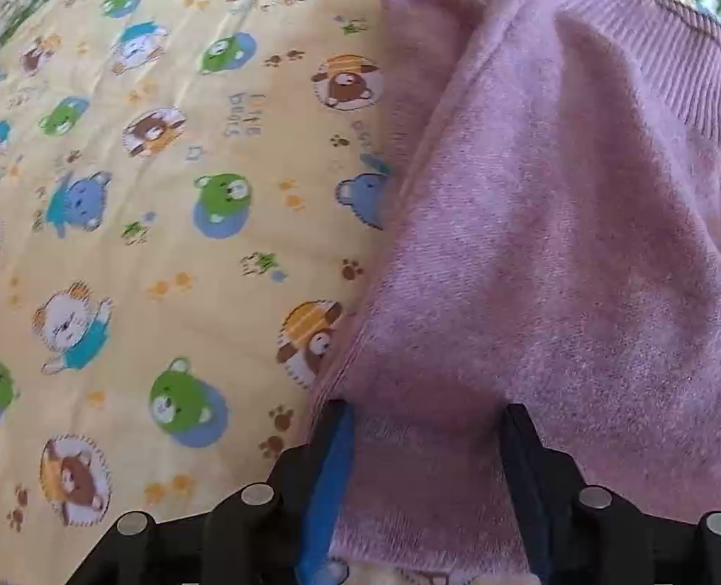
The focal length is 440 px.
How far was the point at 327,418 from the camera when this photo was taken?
0.353 ft

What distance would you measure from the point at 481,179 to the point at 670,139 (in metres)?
0.101

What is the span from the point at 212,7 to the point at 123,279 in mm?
157

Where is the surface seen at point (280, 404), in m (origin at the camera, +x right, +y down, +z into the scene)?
(-0.028, 0.038, 0.144)

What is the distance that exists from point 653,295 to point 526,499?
8.4cm

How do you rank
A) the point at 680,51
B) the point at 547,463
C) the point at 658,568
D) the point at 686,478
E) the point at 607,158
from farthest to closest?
the point at 680,51 > the point at 607,158 > the point at 686,478 > the point at 547,463 > the point at 658,568

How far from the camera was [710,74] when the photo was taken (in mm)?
158

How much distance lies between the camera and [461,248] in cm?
12.6

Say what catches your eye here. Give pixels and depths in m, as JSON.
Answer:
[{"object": "pink knit garment", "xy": [633, 263], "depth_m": 0.123}, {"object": "yellow bear-print sheet", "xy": [100, 221], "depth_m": 0.166}]

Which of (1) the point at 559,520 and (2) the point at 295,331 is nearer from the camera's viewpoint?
(1) the point at 559,520

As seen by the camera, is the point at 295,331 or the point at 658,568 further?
the point at 295,331

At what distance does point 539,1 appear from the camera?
5.89 inches

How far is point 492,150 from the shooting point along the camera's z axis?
132mm

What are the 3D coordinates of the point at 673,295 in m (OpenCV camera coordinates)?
(0.102, 0.001, 0.116)

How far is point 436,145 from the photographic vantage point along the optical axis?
133 millimetres

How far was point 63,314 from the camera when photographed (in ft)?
0.492

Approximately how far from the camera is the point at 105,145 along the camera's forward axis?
0.589 feet

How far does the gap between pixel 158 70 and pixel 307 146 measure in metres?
0.104
